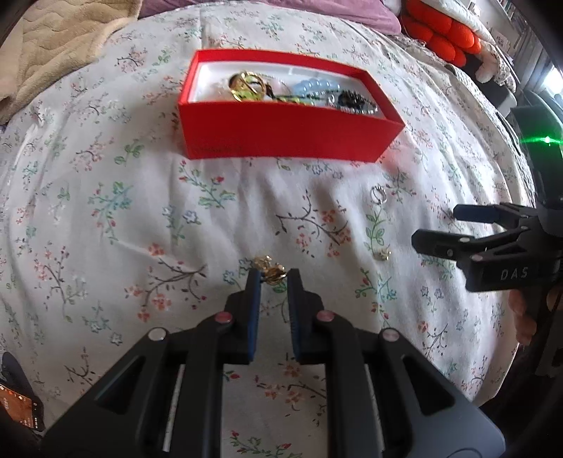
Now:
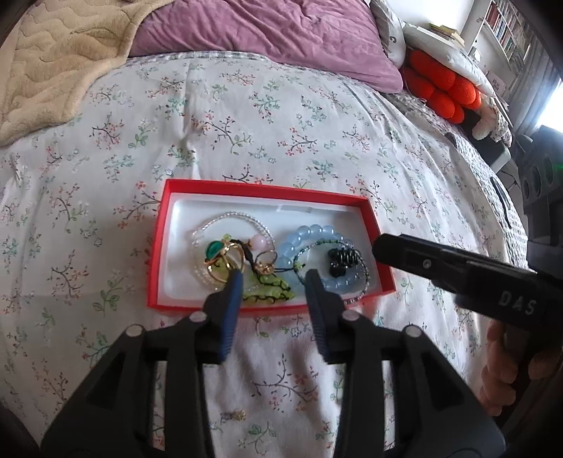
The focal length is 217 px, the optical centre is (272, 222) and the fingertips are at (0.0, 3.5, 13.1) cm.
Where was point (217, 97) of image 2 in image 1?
[229, 24]
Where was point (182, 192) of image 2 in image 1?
[208, 61]
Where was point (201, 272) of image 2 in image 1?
[227, 97]
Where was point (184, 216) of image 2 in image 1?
[209, 75]
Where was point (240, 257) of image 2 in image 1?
[261, 91]
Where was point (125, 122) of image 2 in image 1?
[148, 49]
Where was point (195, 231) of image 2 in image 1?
[220, 82]
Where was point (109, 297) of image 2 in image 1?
[133, 148]
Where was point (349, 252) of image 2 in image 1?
[355, 96]
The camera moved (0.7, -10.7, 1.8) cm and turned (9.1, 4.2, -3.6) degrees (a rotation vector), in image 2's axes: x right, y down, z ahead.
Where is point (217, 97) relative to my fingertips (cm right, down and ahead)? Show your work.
Same point in image 1: (229, 24)
Lens distortion: too large to triangulate
Depth by eye ~ 25.8 cm
Right of the camera ~ -7.6 cm
Down from the camera ~ -17.2 cm
Offset = (right, down, depth) - fingertips = (-7.6, -17.2, 25.8) - (0.0, 3.5, 13.1) = (-7.6, -20.7, 12.7) cm
Between the fingers? no
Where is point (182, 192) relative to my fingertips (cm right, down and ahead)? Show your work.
Same point in image 1: (208, 61)
Lens distortion: too large to triangulate
Depth by eye ~ 15.7 cm
Right of the camera ~ -7.0 cm
Down from the camera ~ -2.3 cm
Offset = (right, down, depth) - fingertips = (-7.0, -2.3, 15.7) - (0.0, 3.5, 13.1) = (-7.0, -5.8, 2.6) cm
Between the fingers? no
